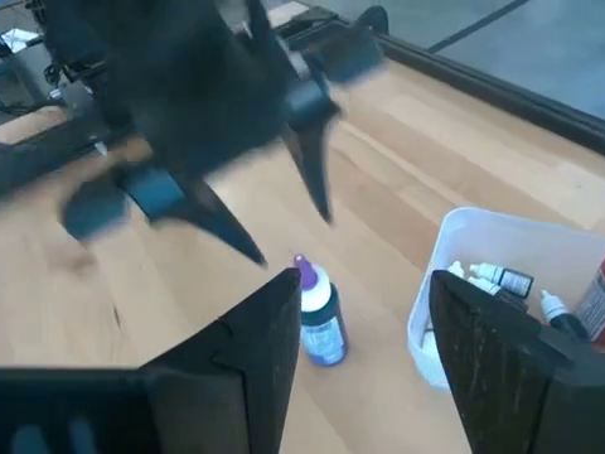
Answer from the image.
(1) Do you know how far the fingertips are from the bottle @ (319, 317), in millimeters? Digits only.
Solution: 154
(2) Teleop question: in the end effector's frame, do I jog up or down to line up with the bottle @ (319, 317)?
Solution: down
